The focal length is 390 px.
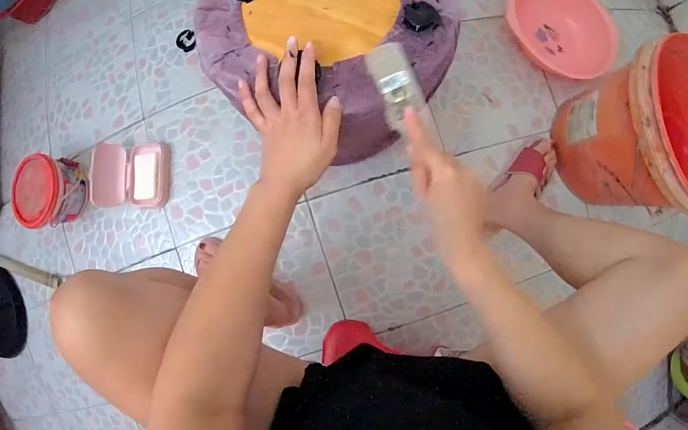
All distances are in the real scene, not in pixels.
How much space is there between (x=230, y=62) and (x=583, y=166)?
64.8cm

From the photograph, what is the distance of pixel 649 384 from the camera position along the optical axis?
72.0 cm

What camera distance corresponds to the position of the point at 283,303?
0.703 meters

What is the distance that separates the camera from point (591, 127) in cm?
59.7

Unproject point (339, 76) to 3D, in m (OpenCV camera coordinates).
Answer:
(-0.006, -0.159, 0.425)

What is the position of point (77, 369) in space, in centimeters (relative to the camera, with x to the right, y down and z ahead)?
(-24.6, 13.2, 26.8)

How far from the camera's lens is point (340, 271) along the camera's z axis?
2.484ft

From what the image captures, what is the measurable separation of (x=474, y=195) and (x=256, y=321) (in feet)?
0.782

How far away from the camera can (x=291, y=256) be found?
2.480 ft

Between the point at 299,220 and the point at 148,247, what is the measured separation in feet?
1.094

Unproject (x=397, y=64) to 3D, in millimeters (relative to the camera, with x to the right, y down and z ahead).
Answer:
(56, -165, 399)

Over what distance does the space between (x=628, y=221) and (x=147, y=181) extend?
1069mm

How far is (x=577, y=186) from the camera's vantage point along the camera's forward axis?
71.8 centimetres

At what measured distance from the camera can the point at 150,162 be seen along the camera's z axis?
0.717 meters

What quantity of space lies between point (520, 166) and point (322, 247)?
430 millimetres

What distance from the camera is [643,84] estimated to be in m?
0.415

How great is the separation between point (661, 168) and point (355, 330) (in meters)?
0.613

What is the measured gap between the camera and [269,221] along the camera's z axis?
0.357m
